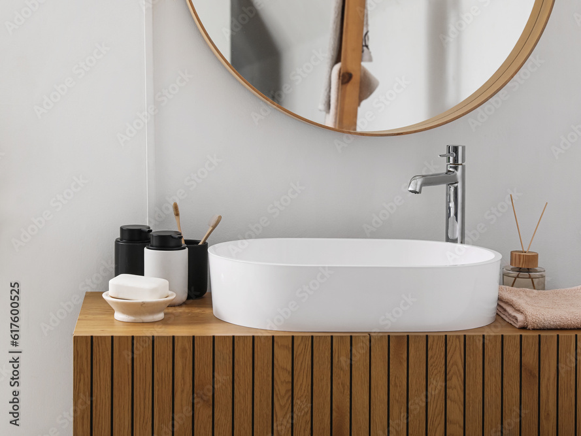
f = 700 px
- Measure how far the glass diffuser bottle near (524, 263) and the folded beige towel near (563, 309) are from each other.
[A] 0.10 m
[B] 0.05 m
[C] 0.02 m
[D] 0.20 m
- [D]
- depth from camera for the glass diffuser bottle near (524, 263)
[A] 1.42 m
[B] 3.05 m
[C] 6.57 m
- [A]
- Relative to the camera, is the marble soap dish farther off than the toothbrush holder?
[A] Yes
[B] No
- [B]
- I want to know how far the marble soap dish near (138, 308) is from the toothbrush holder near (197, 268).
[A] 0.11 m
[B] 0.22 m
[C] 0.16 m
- [B]
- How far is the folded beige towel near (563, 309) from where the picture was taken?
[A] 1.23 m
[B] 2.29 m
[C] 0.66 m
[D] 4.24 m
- [A]
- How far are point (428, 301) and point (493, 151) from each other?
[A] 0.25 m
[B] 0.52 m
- [B]
